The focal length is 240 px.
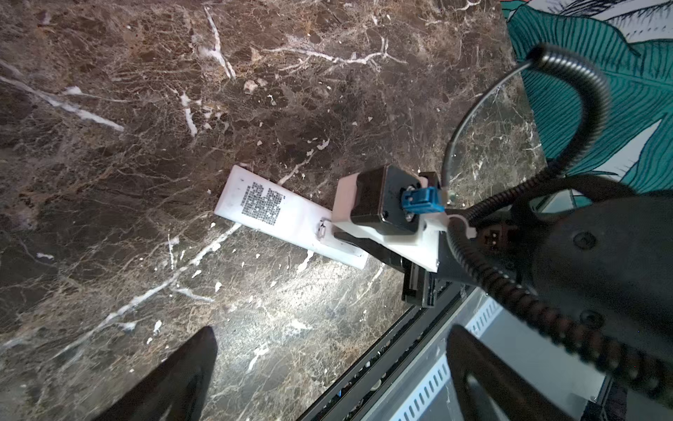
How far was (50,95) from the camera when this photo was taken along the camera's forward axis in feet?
0.618

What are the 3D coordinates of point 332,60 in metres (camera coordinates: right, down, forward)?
(0.004, -0.176, 0.312)

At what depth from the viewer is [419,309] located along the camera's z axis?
1.146 ft

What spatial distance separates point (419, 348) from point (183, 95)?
0.419 m

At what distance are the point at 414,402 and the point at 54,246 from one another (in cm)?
42.9

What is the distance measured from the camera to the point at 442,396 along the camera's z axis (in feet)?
1.155

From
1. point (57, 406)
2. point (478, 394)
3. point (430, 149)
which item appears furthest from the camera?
point (430, 149)

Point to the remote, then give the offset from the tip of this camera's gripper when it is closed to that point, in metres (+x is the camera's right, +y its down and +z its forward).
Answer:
[277, 208], offset (-0.053, -0.046, 0.151)

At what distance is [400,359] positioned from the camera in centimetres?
33.2

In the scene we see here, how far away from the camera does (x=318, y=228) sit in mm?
264

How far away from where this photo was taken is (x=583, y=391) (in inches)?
21.82

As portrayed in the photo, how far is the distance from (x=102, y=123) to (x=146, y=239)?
0.100 m

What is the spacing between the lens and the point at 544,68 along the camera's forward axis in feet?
0.344

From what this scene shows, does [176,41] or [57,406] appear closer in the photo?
[57,406]

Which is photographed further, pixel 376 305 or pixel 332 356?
pixel 376 305

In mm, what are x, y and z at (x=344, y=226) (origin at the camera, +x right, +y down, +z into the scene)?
(9, 13, 146)

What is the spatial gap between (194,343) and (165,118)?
0.704ft

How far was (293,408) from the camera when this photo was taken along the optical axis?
258 mm
